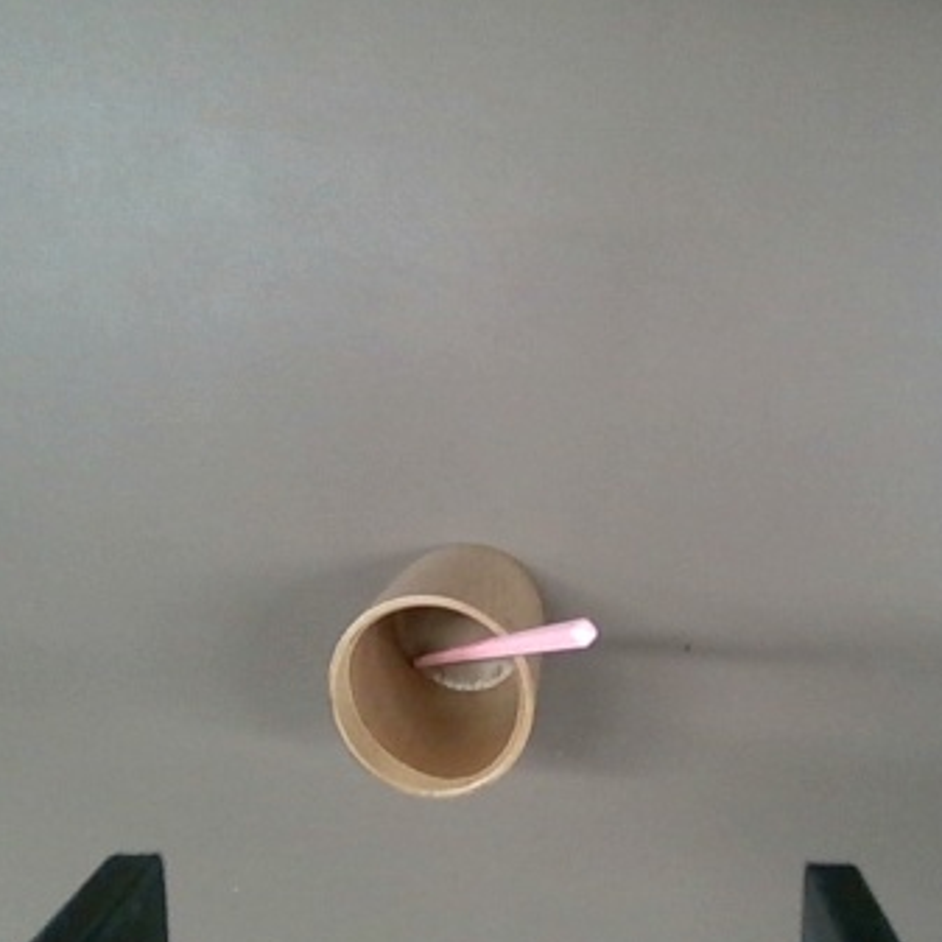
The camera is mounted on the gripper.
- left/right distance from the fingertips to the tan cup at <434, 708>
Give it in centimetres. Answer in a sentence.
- The left/right displacement of the tan cup at <434, 708> relative to the tool tip is 4.7 cm left.
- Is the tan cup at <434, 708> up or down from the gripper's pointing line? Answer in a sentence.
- For pointing at the tan cup at <434, 708>, the required vertical shift in gripper coordinates is down.
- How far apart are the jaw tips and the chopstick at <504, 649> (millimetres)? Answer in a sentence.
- The chopstick at <504, 649> sits 238 mm from the gripper's fingertips.
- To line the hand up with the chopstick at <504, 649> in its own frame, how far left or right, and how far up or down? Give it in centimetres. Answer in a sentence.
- Aligning the claw with the chopstick at <504, 649> in the tool frame takes 1.0 cm left and 2.6 cm down.
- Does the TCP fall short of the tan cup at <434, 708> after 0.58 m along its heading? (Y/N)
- N.
